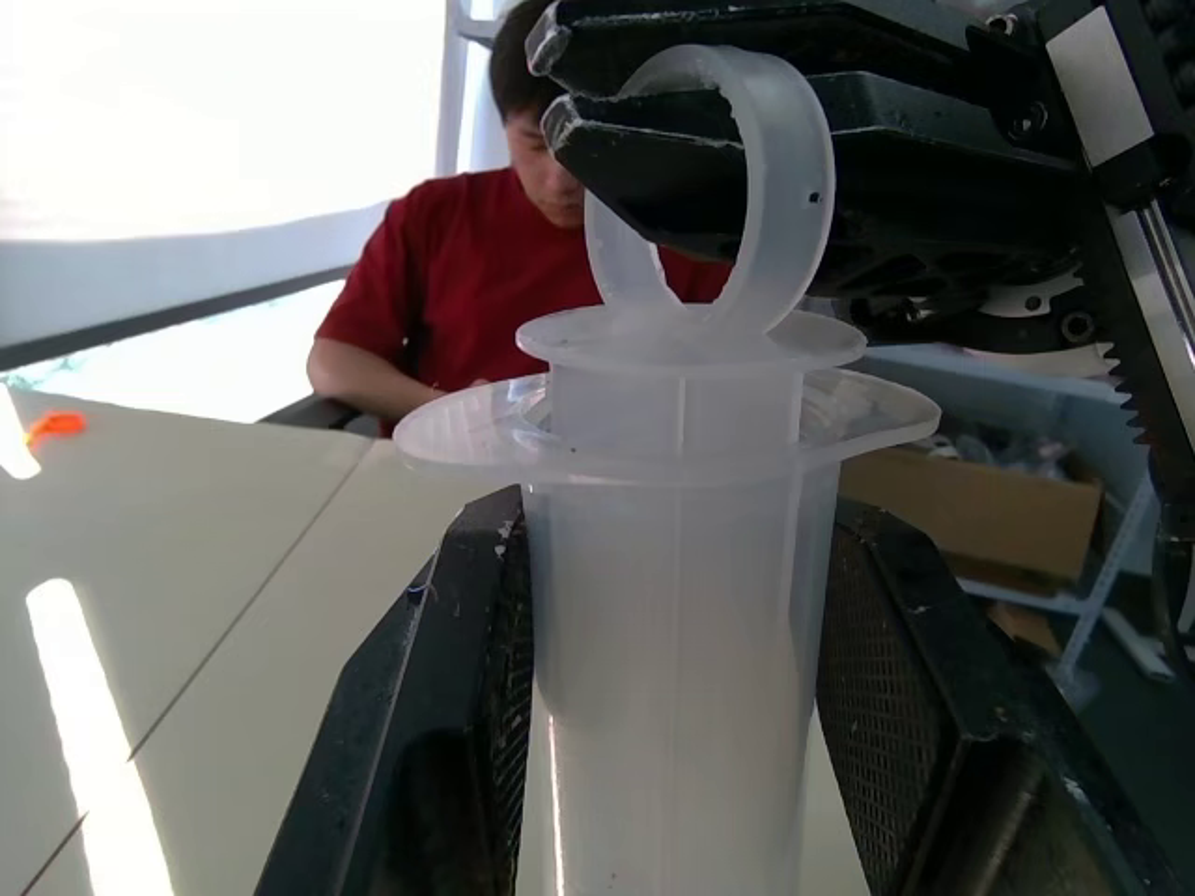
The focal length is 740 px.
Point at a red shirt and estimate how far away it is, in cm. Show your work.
Pixel: (462, 262)
Endpoints: (422, 381), (525, 197)
Apparent size = √((525 - 422)² + (381 - 197)²) = 211 px
Physical size ≈ 27.9 cm
Distance from the camera = focal length · physical size / apparent size = 740 · 27.9 / 211 = 97.8 cm
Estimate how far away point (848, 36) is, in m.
0.088
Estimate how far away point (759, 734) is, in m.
0.087
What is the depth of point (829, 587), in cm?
8.5
